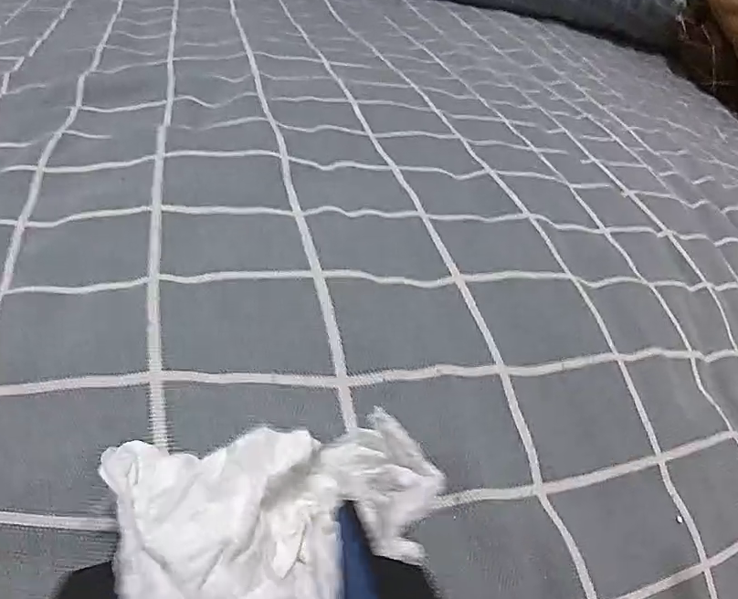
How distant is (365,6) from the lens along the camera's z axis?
1.753 ft

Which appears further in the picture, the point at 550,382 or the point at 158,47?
the point at 158,47

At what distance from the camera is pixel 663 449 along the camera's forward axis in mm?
162

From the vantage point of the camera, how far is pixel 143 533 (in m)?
0.085

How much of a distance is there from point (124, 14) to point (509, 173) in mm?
342

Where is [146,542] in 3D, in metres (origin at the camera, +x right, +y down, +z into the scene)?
(-0.037, 0.042, 0.084)

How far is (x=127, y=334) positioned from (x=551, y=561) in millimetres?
128

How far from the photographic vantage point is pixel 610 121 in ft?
1.342

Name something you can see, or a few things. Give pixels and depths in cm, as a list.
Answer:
- crumpled white tissue (248, 568): 8.7 cm

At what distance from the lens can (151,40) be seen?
346 mm

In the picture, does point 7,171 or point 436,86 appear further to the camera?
point 436,86

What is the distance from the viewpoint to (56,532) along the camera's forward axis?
102 millimetres

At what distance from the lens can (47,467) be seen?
11.2 cm

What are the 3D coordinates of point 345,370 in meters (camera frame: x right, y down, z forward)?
(-0.006, 0.019, 0.153)

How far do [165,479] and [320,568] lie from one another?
32 millimetres

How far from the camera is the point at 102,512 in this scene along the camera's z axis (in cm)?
10.8

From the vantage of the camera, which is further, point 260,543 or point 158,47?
point 158,47

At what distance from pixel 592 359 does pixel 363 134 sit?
0.495 feet
